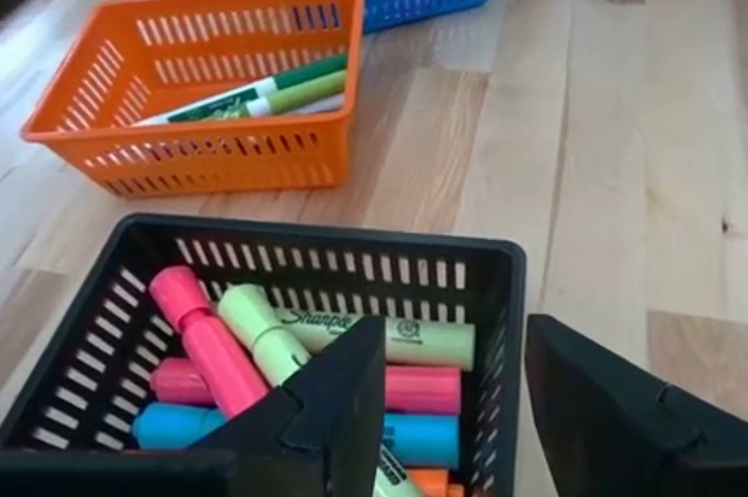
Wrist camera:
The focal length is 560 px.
* **hand lateral shift for the black tray at x=491, y=302:** right: 2cm
* **forward gap from the gripper tips along the tool axis to the black tray at x=491, y=302:** 9cm
